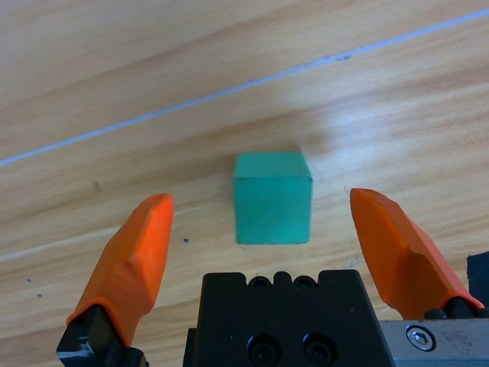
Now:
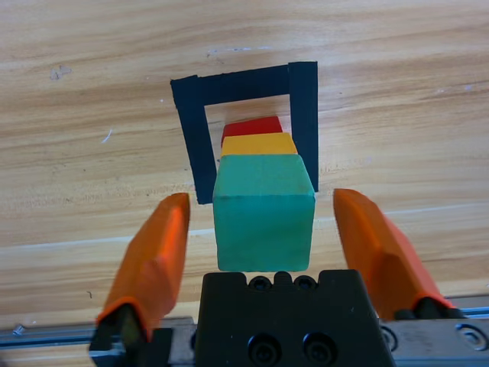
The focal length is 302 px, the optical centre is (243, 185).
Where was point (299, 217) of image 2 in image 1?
moved
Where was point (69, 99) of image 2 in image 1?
hidden
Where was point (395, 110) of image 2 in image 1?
out of view
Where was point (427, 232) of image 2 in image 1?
out of view
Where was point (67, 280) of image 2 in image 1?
out of view
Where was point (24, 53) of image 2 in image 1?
[323, 251]
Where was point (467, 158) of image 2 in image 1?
out of view
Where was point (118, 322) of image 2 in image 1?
on the gripper
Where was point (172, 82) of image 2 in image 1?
[468, 257]
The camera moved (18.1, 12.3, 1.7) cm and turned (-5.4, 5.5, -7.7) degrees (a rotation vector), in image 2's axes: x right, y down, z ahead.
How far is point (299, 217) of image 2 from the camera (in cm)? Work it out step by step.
Same point in image 1: it moved, so can't triangulate
Depth by eye: about 11.9 cm
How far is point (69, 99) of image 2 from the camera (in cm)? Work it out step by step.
Same point in image 1: hidden, so can't triangulate
Depth by eye: about 21.8 cm
